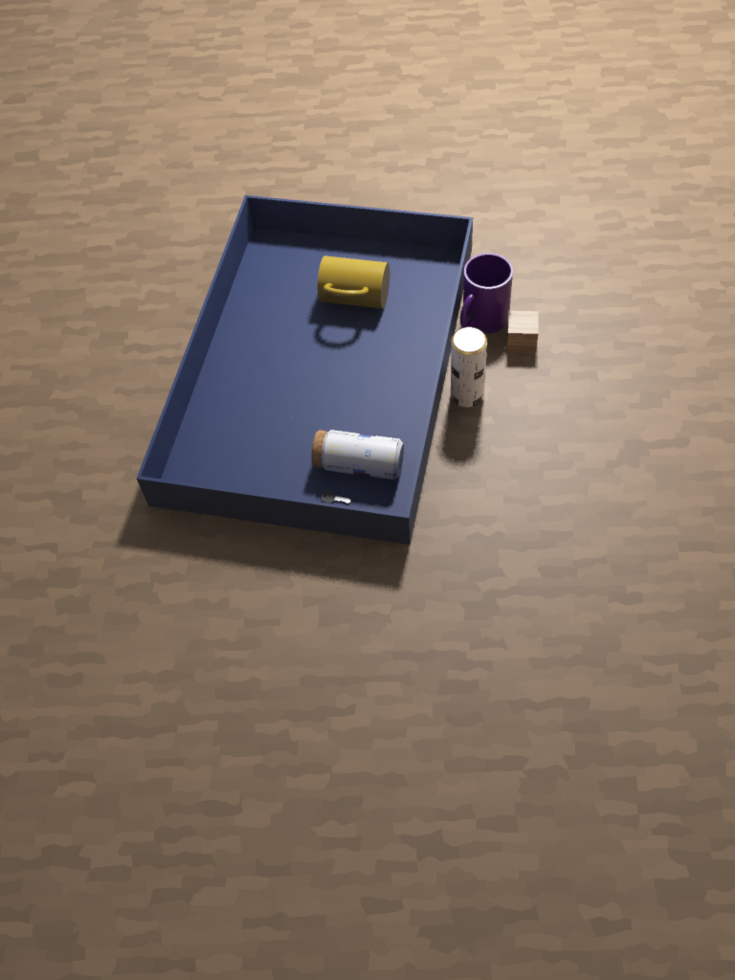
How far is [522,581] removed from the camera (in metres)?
1.466

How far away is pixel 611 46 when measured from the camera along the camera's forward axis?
6.913 feet

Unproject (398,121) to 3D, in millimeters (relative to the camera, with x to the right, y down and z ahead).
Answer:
(60, -714, 2020)

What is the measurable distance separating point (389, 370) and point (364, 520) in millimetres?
315

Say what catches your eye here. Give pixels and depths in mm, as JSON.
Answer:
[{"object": "jar", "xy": [358, 454], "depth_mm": 1528}]

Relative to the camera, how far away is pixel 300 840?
129.0 centimetres

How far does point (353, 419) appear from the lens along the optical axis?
163.2 centimetres

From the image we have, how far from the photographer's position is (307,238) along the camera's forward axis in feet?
6.088

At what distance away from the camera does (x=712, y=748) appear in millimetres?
1322

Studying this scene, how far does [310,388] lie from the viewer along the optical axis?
167.2 cm

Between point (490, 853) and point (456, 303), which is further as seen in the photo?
point (456, 303)

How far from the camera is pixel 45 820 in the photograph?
1.322 meters

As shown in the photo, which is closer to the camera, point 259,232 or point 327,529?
point 327,529

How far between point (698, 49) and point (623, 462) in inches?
40.42

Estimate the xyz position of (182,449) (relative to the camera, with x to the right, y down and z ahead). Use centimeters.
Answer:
(-28.7, -6.3, 162.1)

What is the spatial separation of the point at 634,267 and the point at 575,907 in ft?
3.441

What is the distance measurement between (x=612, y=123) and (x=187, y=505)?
3.646ft

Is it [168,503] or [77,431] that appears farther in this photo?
[77,431]
